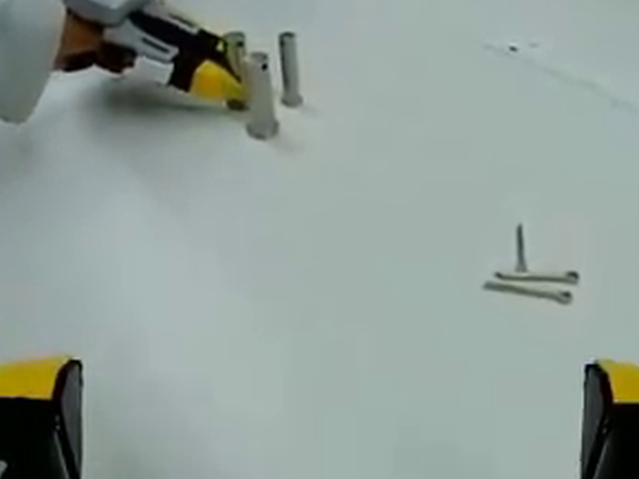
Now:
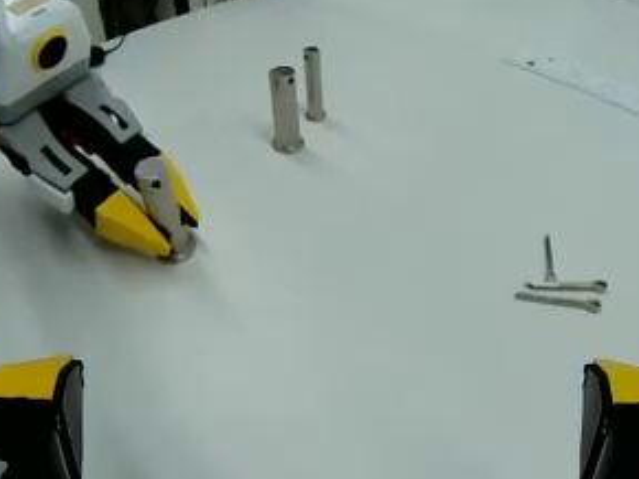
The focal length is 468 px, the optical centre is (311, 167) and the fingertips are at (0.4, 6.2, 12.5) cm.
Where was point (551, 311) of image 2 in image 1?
[522, 302]
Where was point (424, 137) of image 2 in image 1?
[400, 124]
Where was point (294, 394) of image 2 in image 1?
[269, 381]
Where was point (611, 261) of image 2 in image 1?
[587, 252]
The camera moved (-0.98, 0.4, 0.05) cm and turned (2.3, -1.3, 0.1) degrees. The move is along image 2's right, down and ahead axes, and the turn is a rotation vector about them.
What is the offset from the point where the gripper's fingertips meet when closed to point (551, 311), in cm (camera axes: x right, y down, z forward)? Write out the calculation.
Same point in image 1: (522, 302)
Lens distortion: too large to triangulate
Depth by eye ≈ 22.2 cm
Right of the camera ≈ 13.1 cm
Down from the camera ≈ 7.8 cm
From the fingertips = (right, down, depth) - fingertips = (13.1, 7.8, 22.2) - (0.4, 6.2, 12.5) = (12.7, 1.6, 9.7) cm
Would closing now pinch that exact spot? no
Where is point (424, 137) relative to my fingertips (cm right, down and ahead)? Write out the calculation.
Same point in image 1: (400, 124)
Lens distortion: small
Without the rotation = (400, 124) rotated by (-2.3, 1.3, -0.1) degrees = (411, 143)
Parallax in x = 411 - 424 = -13 px
Pixels from centre = 411 - 311 = 100 px
Depth = (focal length × move right - pixels from centre × move ahead) / parallax = (468 × (-0.98) - 100 × 0.05) / (-13) = (-458.64 - 5) / (-13) = -463.64 / (-13) = 35.7 cm
Right of the camera ≈ 8.8 cm
Down from the camera ≈ -2.3 cm
From the fingertips = (right, down, depth) - fingertips = (8.8, -2.3, 35.7) - (0.4, 6.2, 12.5) = (8.4, -8.5, 23.2) cm
Would closing now pinch that exact spot? no
